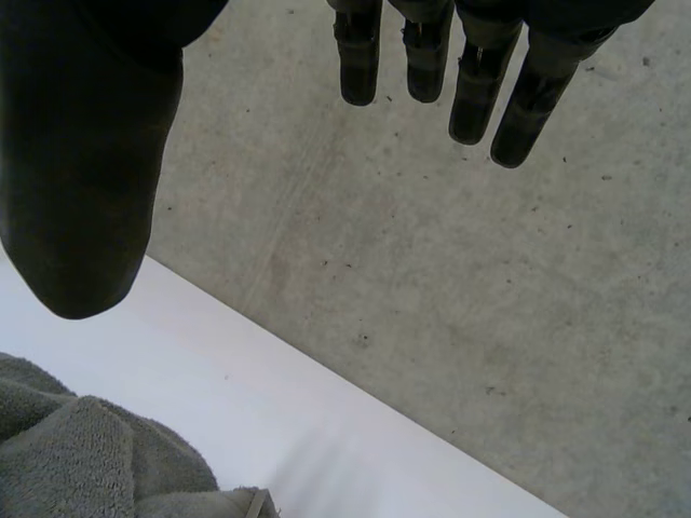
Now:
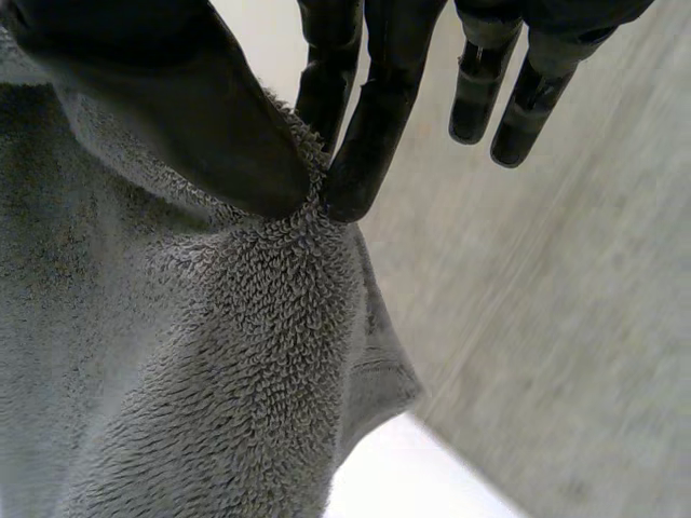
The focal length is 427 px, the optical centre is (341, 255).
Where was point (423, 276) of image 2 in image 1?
[230, 178]
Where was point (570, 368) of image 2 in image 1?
[356, 245]
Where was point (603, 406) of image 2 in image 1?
[379, 272]
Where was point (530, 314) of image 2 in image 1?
[324, 203]
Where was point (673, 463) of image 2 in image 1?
[424, 305]
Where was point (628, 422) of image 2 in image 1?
[397, 281]
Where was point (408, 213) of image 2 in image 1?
[210, 114]
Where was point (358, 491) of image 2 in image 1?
[172, 372]
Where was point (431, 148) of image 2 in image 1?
[226, 45]
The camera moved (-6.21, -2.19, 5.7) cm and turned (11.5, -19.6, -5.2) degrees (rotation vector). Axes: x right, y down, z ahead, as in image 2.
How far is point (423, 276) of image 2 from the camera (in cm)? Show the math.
Same point in image 1: (230, 178)
Lens distortion: small
With the camera's turn undone = (230, 178) rotated by (-11.5, 19.6, 5.2) degrees = (383, 263)
Shift in x = 383 - 423 = -40 px
Pixels from centre = 383 - 341 = 42 px
Depth = (focal length * move right - pixels from centre * move ahead) / shift = (427 * (-6.21) - 42 * 5.7) / (-40) = (-2651.67 - 239.4) / (-40) = -2891.07 / (-40) = 72.3 cm
